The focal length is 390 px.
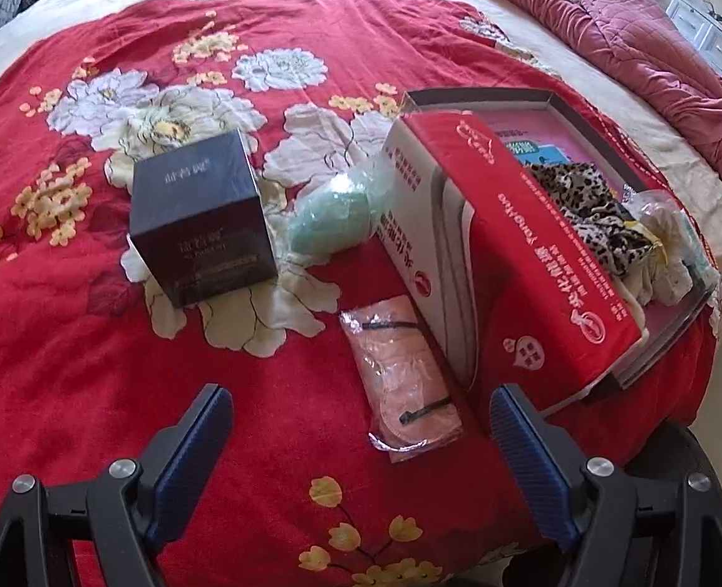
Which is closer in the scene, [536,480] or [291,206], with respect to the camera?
[536,480]

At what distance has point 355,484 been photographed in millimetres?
182

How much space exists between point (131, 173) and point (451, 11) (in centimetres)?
60.9

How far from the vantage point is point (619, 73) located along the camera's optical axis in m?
0.56

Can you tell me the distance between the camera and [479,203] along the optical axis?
17.7cm

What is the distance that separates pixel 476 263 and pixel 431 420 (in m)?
0.08

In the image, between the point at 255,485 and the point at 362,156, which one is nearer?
the point at 255,485

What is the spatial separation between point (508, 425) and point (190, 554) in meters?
0.17

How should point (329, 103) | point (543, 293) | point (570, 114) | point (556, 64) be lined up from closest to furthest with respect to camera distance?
point (543, 293)
point (329, 103)
point (570, 114)
point (556, 64)

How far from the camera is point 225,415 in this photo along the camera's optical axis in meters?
0.11

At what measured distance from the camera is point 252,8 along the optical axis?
43.9 cm

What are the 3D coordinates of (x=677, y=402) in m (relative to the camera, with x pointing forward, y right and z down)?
(0.239, 0.274, 0.097)

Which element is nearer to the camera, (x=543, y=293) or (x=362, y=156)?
(x=543, y=293)

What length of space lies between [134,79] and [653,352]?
58.3cm

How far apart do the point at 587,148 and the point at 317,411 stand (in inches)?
16.14

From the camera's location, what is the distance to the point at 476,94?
352 mm

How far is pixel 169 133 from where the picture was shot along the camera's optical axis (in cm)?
29.0

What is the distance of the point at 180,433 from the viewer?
0.09m

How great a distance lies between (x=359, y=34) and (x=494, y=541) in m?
0.57

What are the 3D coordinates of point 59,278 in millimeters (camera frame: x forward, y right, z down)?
(209, -212, -9)

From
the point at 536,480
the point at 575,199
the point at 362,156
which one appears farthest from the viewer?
the point at 362,156

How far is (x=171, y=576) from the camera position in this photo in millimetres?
142

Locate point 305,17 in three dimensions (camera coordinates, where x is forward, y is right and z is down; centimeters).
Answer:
(45.5, -8.2, -40.3)
